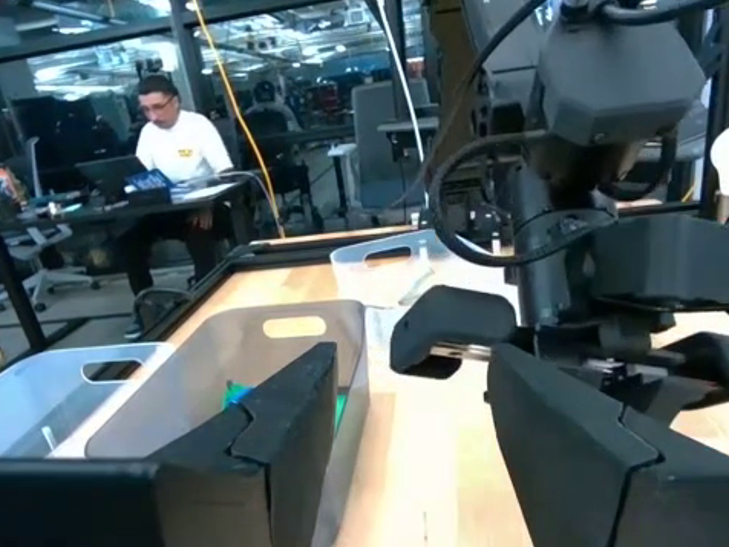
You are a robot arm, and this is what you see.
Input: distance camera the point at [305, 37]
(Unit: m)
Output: 3.411 metres.
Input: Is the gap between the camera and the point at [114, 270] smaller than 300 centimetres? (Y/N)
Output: N.
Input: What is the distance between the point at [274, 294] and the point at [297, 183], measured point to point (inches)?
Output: 113.7 inches.
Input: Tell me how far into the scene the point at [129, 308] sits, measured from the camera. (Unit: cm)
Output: 319.1 centimetres.
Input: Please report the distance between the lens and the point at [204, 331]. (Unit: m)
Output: 0.419 metres.
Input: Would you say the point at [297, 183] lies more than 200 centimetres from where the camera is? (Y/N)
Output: Y.
